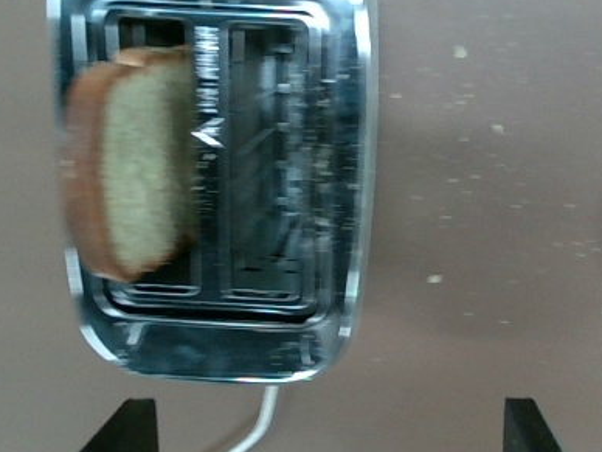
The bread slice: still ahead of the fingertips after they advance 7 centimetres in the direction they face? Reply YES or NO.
YES

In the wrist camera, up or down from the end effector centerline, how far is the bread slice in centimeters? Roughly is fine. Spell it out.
up by seven centimetres

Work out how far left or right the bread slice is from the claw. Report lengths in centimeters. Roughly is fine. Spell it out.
left by ten centimetres

